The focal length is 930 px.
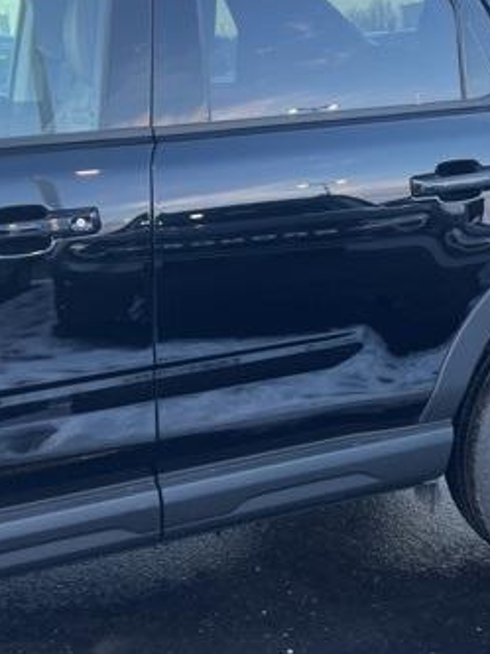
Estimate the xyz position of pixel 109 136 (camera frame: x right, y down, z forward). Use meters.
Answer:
(-0.30, -0.43, 2.07)

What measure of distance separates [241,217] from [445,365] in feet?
2.34

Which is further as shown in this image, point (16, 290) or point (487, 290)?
point (487, 290)

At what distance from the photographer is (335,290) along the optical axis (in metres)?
2.25

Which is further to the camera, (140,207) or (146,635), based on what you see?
(146,635)

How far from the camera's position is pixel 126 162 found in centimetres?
205

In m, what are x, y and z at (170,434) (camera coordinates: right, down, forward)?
(-0.18, 0.25, 2.22)

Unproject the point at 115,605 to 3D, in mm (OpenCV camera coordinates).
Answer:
(-377, 807, 2789)

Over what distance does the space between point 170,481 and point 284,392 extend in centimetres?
35

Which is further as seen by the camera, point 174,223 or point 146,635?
point 146,635

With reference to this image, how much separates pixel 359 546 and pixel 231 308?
121 cm

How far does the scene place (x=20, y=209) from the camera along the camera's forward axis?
196 cm

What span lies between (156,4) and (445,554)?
6.21 ft

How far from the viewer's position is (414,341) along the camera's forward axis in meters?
2.38

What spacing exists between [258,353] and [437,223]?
1.80 feet

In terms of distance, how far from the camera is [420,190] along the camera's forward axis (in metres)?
2.25

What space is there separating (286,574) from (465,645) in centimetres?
60

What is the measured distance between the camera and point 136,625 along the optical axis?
2.70m

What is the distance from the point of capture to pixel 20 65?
213cm

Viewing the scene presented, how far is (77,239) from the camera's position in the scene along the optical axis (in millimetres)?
1999

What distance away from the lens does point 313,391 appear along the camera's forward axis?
2336 millimetres
